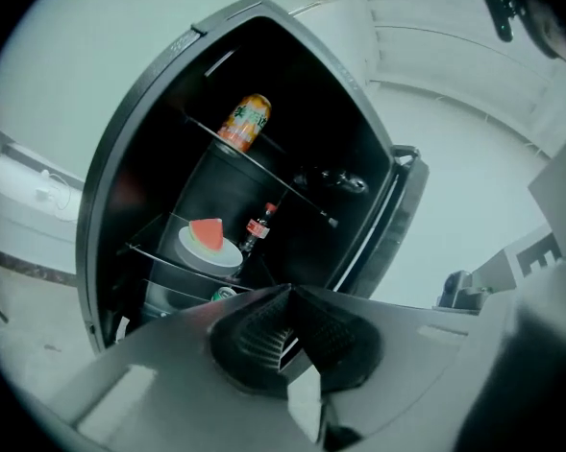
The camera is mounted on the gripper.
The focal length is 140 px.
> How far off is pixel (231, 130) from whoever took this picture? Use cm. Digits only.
19.9
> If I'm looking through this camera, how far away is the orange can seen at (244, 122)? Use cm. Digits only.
20.0
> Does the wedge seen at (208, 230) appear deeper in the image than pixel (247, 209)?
no
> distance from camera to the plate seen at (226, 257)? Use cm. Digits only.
30.1
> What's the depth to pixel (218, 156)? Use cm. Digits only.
35.9
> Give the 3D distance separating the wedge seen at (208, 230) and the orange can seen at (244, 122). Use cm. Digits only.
22.0
